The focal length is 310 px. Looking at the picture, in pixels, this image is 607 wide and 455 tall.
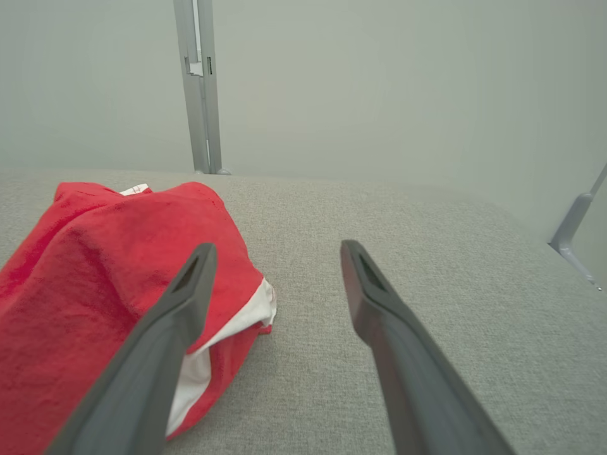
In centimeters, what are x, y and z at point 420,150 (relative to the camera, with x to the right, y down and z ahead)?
(28.4, -18.8, 80.0)

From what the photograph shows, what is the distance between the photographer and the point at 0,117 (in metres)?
0.686

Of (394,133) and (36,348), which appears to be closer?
(36,348)

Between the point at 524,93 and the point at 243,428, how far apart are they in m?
0.872

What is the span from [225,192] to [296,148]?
0.415 metres

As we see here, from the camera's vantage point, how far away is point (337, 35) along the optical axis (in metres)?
0.655

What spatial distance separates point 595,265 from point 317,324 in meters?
1.107

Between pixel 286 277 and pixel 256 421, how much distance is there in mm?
119

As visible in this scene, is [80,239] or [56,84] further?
[56,84]

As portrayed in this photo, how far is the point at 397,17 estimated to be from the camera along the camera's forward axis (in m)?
0.644

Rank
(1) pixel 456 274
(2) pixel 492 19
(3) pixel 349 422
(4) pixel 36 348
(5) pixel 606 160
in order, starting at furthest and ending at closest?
1. (5) pixel 606 160
2. (2) pixel 492 19
3. (1) pixel 456 274
4. (3) pixel 349 422
5. (4) pixel 36 348

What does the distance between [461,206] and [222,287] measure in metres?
0.383

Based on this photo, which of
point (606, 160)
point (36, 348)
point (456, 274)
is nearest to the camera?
point (36, 348)

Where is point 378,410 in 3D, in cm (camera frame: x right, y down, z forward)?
(4.5, 11.1, 19.4)

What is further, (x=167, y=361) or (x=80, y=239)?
(x=80, y=239)

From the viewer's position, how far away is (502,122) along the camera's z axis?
769 mm

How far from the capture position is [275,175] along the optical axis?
0.820m

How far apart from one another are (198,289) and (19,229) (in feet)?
1.122

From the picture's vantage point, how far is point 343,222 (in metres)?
0.365

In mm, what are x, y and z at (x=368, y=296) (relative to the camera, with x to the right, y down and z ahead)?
(17, 18, 83)

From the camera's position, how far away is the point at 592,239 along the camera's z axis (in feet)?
3.104

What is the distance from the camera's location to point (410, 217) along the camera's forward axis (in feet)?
1.302

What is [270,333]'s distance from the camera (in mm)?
227
